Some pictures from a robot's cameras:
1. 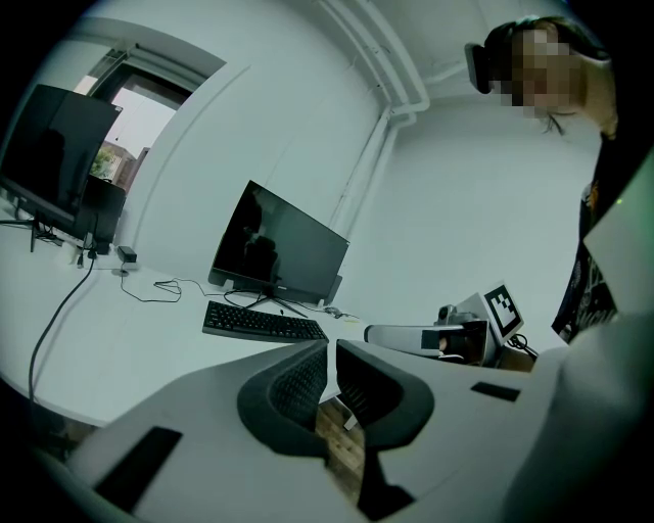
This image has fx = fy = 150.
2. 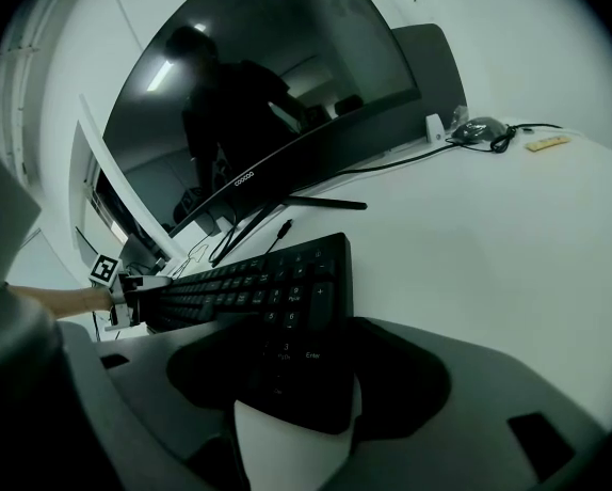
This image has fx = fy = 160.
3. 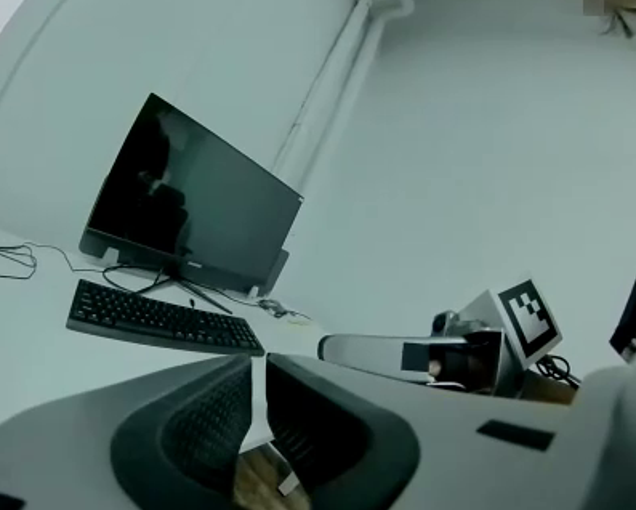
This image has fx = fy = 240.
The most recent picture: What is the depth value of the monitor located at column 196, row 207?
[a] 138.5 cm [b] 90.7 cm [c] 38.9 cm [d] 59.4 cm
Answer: d
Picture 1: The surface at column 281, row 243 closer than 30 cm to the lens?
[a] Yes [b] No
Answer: b
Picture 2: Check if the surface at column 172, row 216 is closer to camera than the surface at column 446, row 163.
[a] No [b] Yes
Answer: a
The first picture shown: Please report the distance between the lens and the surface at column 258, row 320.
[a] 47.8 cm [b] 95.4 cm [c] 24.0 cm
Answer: a
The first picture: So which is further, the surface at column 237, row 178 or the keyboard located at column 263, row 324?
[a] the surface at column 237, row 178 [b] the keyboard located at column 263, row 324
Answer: a
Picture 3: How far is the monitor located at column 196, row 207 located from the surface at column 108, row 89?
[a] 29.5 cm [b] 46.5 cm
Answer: b
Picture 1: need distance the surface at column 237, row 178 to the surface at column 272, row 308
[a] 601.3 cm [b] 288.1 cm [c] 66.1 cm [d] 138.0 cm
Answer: c
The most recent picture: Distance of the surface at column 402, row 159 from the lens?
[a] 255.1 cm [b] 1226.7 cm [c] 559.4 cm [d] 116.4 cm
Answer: d
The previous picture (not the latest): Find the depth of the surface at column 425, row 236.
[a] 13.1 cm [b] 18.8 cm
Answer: a
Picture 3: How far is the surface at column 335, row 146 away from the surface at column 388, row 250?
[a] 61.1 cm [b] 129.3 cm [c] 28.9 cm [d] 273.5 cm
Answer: a
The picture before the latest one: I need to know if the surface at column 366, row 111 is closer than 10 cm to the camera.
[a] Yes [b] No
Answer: b
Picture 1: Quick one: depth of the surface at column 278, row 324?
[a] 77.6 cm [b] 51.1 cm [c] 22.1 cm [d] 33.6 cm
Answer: b
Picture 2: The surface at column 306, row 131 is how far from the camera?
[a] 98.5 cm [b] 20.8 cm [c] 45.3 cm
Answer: b
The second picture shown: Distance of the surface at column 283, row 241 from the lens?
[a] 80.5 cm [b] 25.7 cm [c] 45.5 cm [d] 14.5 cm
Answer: b
